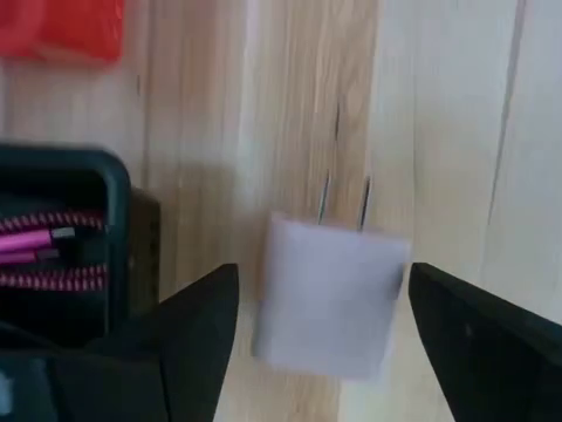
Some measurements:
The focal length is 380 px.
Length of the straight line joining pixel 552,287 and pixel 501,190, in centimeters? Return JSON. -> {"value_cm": 3.7}
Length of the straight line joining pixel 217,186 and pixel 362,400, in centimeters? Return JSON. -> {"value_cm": 9.1}
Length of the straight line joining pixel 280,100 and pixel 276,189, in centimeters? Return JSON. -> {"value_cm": 3.0}
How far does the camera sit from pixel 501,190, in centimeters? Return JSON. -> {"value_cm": 12.2}
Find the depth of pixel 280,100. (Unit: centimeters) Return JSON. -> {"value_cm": 12.7}
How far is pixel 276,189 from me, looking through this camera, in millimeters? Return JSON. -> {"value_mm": 130}
